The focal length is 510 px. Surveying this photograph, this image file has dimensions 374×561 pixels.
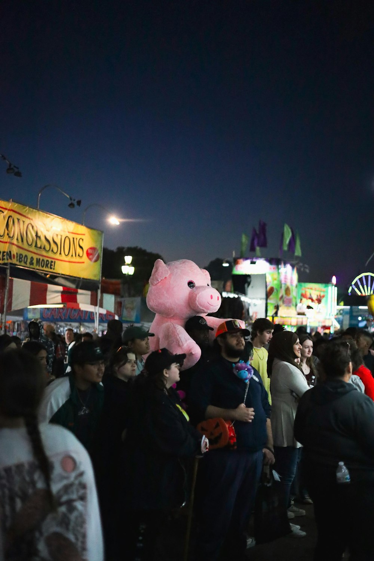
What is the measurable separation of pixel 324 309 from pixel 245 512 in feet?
181

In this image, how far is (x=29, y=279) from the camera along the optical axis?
10.4 m

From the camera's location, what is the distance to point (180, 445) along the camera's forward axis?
3.50 meters

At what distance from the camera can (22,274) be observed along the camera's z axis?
10.2 m

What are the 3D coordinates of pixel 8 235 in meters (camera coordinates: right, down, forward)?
(-3.28, -0.84, 9.38)

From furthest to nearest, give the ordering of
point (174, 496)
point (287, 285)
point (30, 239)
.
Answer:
point (287, 285)
point (30, 239)
point (174, 496)

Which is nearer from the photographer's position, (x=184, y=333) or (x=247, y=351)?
(x=247, y=351)

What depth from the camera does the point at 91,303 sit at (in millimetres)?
23812

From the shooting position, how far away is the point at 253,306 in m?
42.0

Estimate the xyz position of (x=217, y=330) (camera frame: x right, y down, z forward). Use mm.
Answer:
(283, 460, 4734)

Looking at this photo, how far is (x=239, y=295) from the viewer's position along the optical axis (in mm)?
32031

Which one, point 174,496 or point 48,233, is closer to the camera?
point 174,496

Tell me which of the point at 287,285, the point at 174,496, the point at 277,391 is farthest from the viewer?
the point at 287,285

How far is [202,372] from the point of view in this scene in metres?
4.22

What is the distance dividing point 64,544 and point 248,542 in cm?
359

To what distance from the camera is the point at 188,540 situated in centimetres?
403

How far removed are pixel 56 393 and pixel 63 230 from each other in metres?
7.91

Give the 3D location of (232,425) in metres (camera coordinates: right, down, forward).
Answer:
(0.36, 1.15, 4.05)

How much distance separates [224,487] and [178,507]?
4.02 feet

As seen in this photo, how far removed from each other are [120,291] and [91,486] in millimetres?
37801

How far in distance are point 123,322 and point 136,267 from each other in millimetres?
36189

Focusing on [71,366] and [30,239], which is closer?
[71,366]

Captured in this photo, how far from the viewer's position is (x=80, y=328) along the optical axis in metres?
17.3
